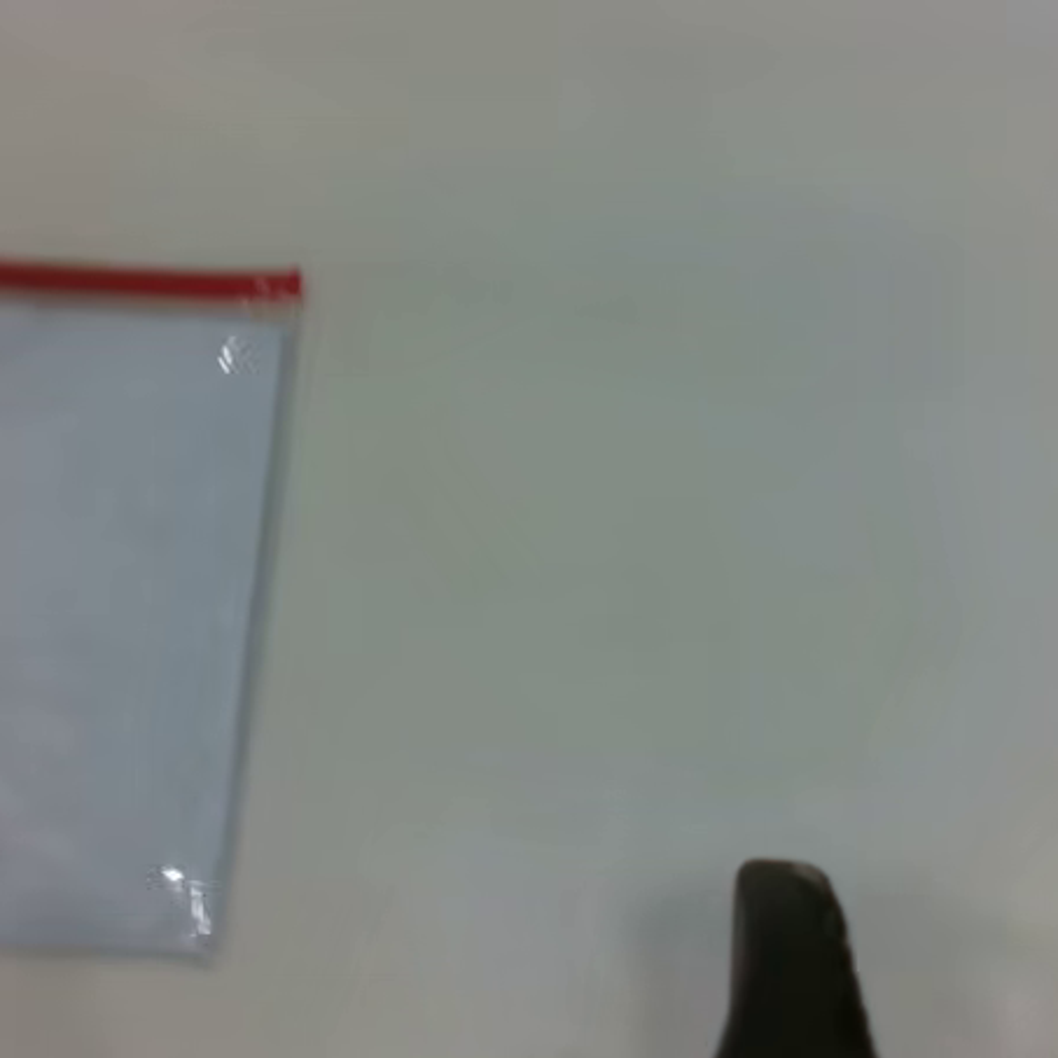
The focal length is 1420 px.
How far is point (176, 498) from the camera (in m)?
0.48
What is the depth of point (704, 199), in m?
0.52
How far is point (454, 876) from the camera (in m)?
0.45
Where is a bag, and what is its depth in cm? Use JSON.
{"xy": [33, 608], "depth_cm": 47.0}
